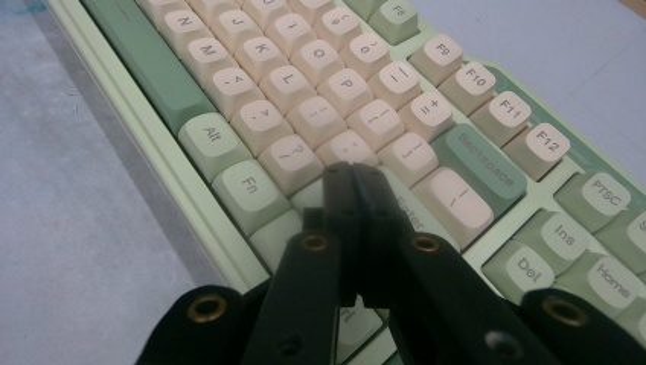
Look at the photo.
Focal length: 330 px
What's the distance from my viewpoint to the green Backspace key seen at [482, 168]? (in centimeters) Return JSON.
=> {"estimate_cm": 12.1}
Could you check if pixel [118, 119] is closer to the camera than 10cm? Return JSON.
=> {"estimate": false}
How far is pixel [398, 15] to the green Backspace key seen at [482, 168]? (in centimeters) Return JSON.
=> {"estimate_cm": 8.0}
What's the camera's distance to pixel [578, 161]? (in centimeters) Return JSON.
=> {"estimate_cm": 13.6}
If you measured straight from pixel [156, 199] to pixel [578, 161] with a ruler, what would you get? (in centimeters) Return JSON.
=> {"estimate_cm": 17.1}
